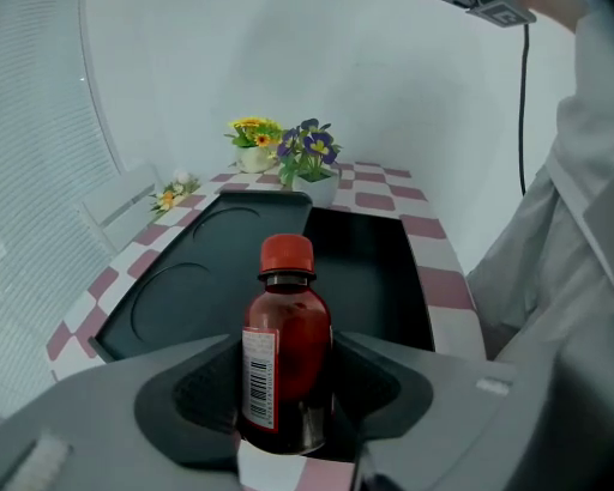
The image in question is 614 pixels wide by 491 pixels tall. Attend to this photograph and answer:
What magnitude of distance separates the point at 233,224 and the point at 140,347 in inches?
6.44

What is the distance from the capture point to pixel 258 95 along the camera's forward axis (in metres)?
0.488

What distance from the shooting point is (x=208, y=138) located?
0.609 meters

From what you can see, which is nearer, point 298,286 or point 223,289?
point 298,286

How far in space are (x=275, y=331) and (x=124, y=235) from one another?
830 millimetres

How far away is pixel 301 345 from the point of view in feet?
0.244

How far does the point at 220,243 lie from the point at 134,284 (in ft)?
0.328

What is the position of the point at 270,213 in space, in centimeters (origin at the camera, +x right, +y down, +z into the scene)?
(-4.7, -4.2, 23.0)

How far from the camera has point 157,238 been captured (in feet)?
0.989

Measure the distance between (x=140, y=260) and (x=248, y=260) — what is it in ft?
0.865

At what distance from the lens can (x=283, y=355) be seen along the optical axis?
0.073m

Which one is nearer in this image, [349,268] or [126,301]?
[126,301]

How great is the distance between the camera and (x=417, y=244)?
283 millimetres

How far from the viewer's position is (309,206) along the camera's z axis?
0.241m

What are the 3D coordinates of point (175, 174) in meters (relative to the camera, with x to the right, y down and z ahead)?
(-0.497, -0.277, 0.562)

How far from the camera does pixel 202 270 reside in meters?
0.159

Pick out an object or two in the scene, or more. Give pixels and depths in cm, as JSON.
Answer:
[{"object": "small red bottle", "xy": [286, 349], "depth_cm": 7.3}, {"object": "black box", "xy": [366, 282], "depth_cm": 23.3}]
